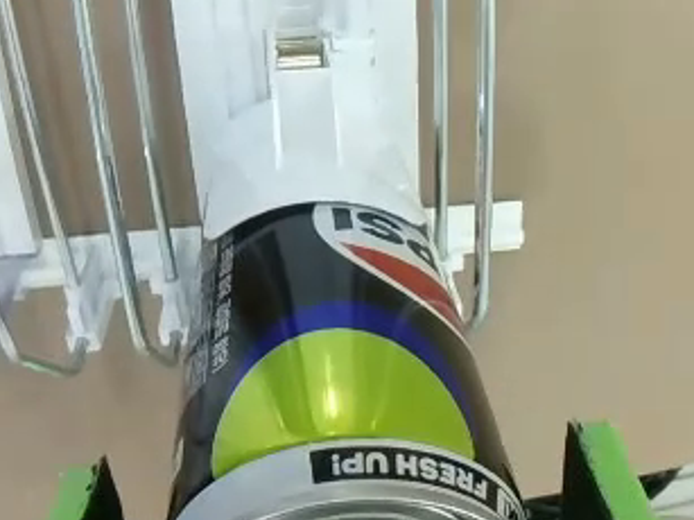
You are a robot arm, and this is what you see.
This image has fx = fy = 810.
> What distance is there between the surface at (602,229) and the surface at (308,516)?
That's roughly 181 millimetres.
> The surface at (396,371) closer than the surface at (545,204)?
Yes
> Could you estimate how far the surface at (68,120) is from the camera?
Close to 221 millimetres.
> Camera distance of the surface at (618,274)?
Depth: 269 millimetres.
> What's the depth of the surface at (202,71) in this frame?
Close to 213 millimetres.
> How far off is the surface at (308,516) from whoever took this picture?
The surface at (308,516) sits about 108 millimetres away.
> How far away from the viewer does the surface at (602,229) sit?
Roughly 260 millimetres.
